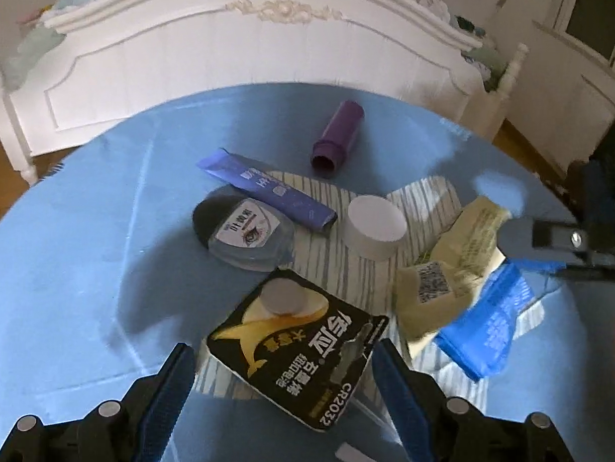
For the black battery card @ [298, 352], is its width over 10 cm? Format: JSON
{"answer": false}

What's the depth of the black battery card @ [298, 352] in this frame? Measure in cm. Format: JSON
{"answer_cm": 13}

